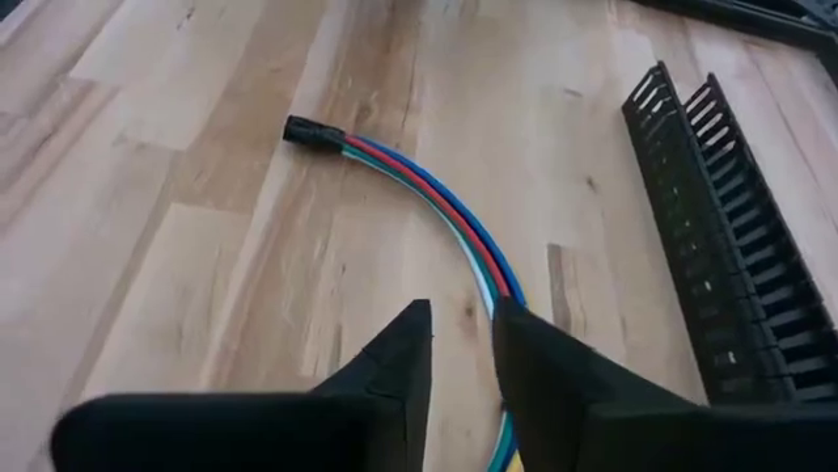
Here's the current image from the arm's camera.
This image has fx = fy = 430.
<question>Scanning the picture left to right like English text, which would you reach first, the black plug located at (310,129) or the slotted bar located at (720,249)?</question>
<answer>the black plug</answer>
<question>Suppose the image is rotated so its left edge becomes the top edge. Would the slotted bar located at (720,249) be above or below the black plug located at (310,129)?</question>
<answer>below</answer>
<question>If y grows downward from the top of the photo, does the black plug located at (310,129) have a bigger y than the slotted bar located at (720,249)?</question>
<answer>no</answer>
